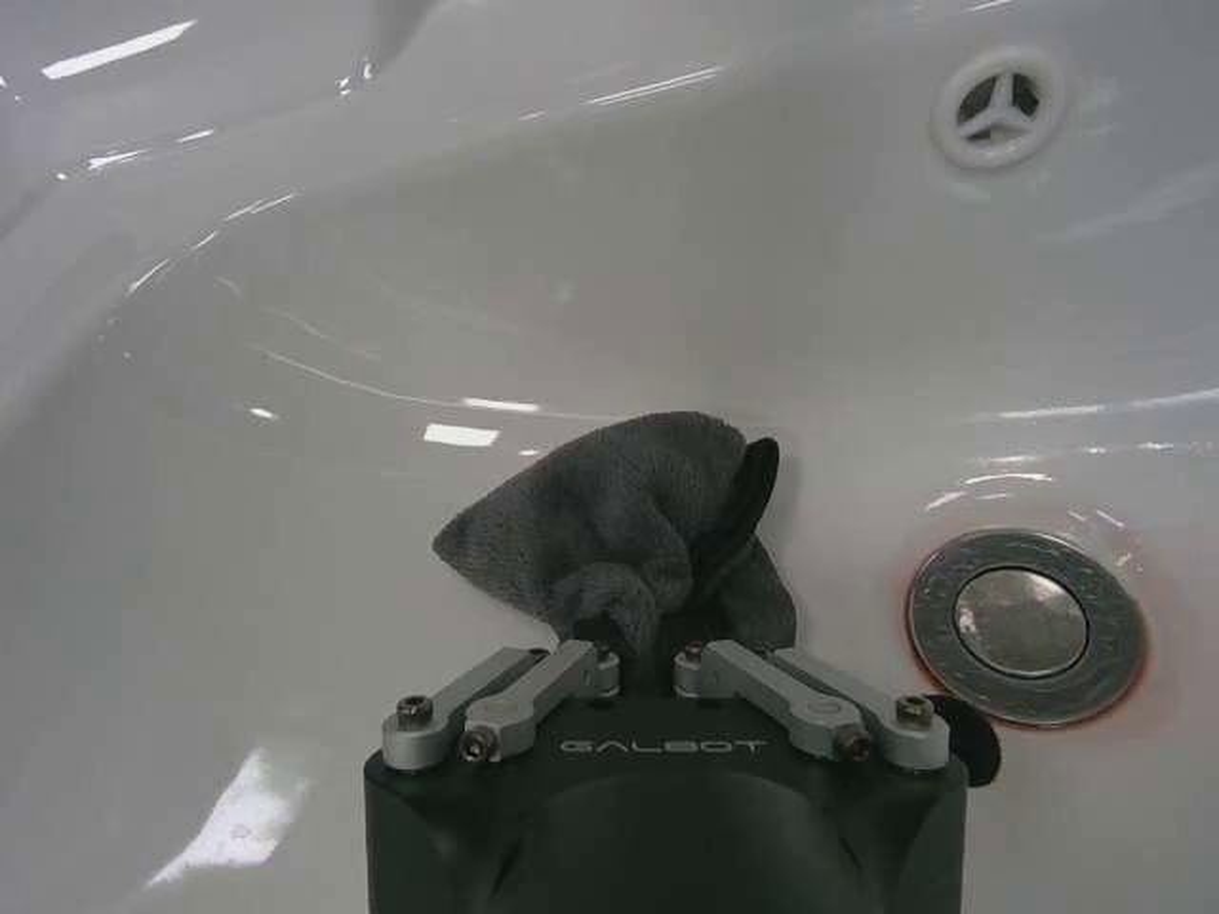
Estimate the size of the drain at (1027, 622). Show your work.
Physical span ~ 5.5 cm
Edge pixels: (985, 708), (1067, 545)
Apparent span = sqrt((1067 - 985)**2 + (708 - 545)**2) = 182 px
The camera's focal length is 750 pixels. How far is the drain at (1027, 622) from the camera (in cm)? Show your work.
Depth = focal length * physical span / apparent span = 750 * 5.5 / 182 = 22.7 cm
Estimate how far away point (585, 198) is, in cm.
22.4
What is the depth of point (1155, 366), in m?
0.211
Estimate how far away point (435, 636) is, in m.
0.260
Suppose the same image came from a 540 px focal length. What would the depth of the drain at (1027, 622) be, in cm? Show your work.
Depth = focal length * physical span / apparent span = 540 * 5.5 / 182 = 16.3 cm
